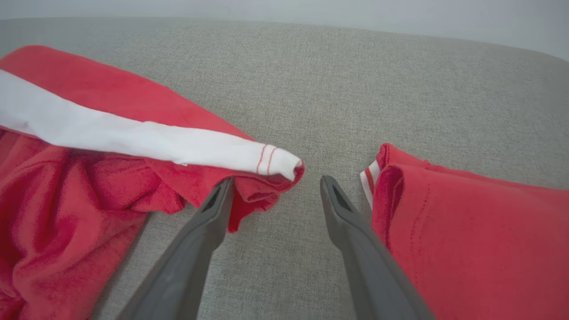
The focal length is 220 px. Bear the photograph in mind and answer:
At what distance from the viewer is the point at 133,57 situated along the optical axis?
0.230 m

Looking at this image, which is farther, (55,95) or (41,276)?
(55,95)

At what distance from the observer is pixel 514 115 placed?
18.9cm

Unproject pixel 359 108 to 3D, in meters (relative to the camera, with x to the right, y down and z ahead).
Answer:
(0.066, -0.044, 0.189)

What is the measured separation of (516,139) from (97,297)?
1.072 ft

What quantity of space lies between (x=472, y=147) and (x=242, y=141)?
184 millimetres

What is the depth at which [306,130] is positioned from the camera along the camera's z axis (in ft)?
0.586

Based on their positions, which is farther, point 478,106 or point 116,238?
point 478,106

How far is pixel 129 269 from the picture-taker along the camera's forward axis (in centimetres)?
13.7

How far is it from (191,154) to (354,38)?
23.1cm

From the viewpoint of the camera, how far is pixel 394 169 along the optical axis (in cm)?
11.4

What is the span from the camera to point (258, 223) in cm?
14.6

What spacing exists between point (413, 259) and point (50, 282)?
190 millimetres

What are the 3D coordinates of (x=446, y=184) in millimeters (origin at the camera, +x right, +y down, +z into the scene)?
(82, 12, 108)

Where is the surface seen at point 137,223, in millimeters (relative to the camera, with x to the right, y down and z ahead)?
(-94, 41, 138)

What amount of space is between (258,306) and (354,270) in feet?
0.280

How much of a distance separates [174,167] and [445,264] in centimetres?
15.0

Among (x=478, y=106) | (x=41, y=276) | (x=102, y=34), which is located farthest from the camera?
(x=102, y=34)

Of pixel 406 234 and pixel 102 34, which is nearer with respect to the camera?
pixel 406 234

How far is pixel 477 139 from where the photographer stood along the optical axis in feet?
0.574

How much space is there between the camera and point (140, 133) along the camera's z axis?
4.40 inches

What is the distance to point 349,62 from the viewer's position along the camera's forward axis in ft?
0.724

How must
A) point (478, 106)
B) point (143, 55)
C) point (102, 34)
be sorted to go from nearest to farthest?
point (478, 106) < point (143, 55) < point (102, 34)
